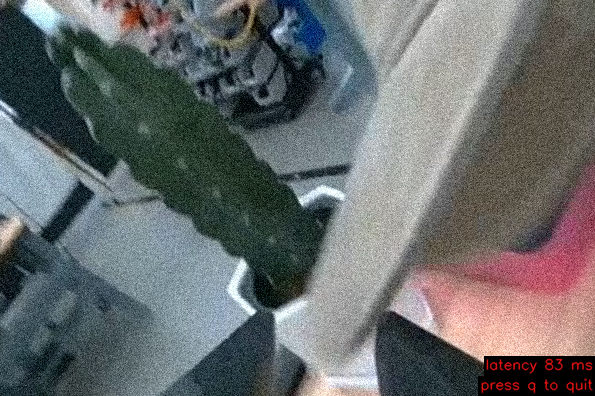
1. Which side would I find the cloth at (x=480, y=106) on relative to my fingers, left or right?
right
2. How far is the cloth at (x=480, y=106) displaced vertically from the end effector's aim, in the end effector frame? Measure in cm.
up by 5.0
